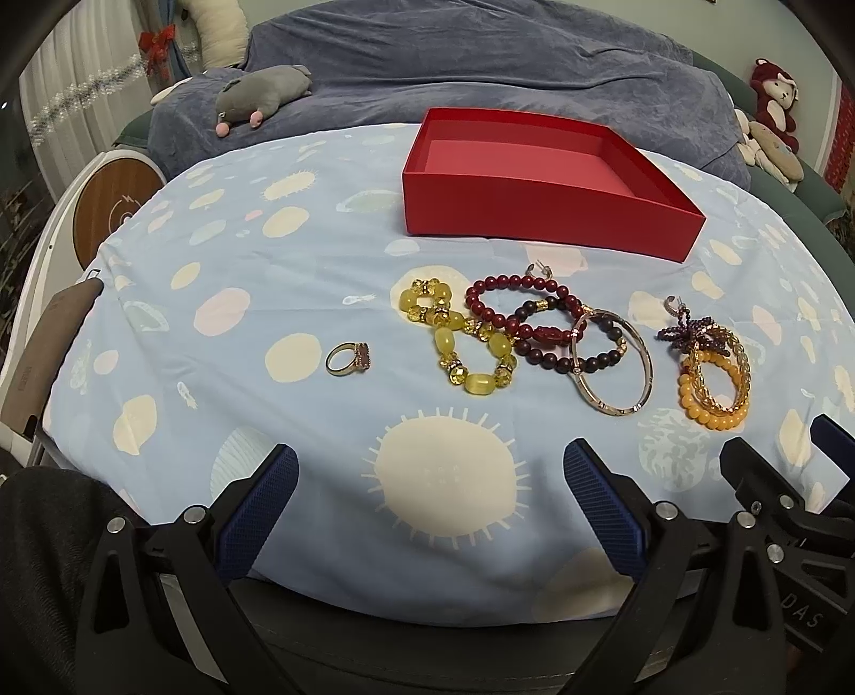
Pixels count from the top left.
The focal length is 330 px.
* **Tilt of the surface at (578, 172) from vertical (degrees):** 89°
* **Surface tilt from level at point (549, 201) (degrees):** 90°
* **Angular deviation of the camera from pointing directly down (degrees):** 37°
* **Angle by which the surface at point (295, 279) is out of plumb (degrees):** 90°
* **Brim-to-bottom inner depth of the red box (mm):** 47mm
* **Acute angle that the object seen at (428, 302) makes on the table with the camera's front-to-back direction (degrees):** 35°
